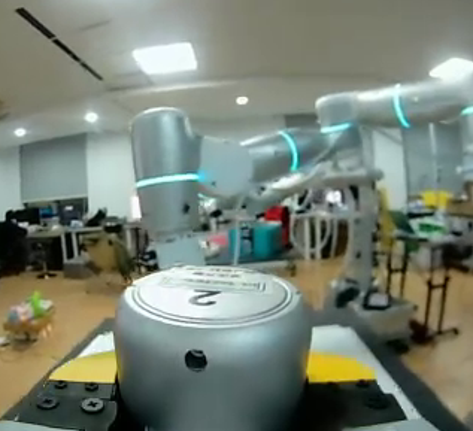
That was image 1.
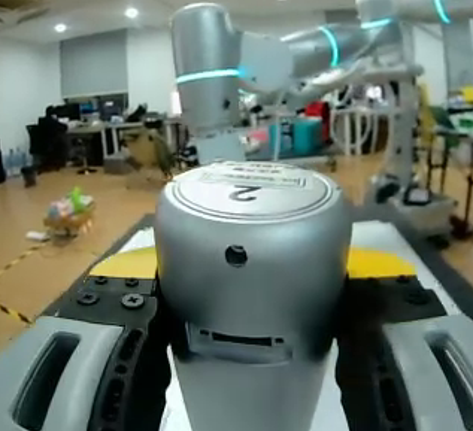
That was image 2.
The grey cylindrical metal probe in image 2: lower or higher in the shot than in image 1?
higher
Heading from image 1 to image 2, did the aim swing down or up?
down
